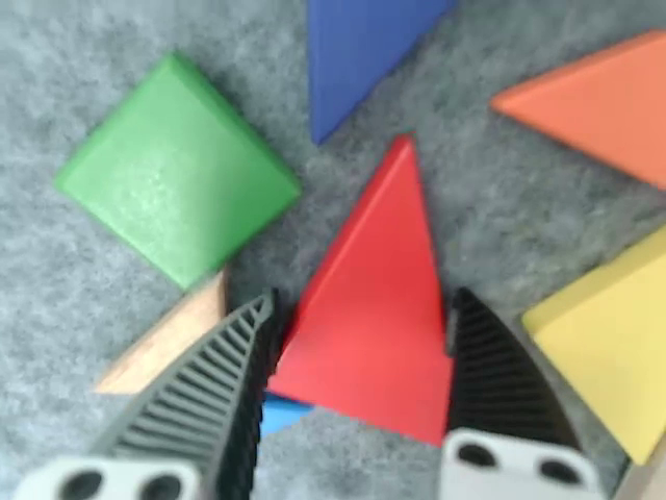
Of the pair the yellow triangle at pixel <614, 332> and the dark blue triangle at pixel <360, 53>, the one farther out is the yellow triangle.
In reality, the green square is 3.4 centimetres wide.
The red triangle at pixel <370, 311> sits 10.9 centimetres from the camera.
